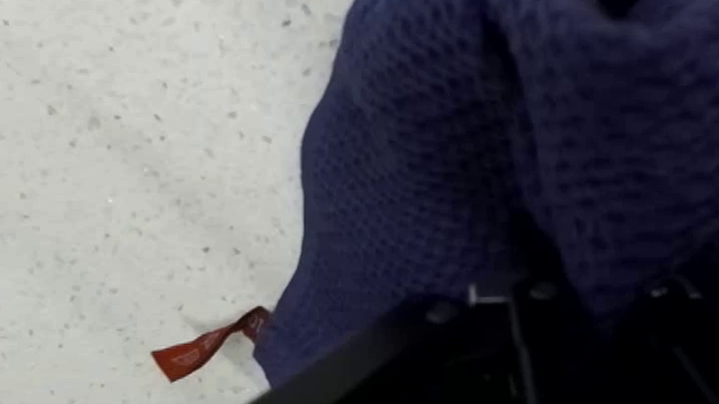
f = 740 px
Q: Range to the small red tag at (206, 351) in cm?
A: roughly 25.3cm
Q: How far back from the surface at (304, 16) is the surface at (172, 328) along the optical axis in cm?
A: roughly 6.4cm
Q: Is the surface at (6, 305) nearer the camera than the surface at (87, 182) is? (yes/no)
A: no
Q: Estimate the distance between the camera and the surface at (100, 181). I need it in cm.
A: roughly 23.7cm
Q: Range to the surface at (217, 312) in cm?
A: roughly 24.6cm
Q: Along the viewing direction, how far away is the surface at (137, 184) in cm?
A: roughly 23.3cm
Q: How distant is the surface at (100, 181) from the small red tag at (206, 351) in cm?
A: roughly 6.5cm
Q: how far is it the surface at (87, 182) to the surface at (217, 312)
I need it in cm.
A: roughly 5.8cm
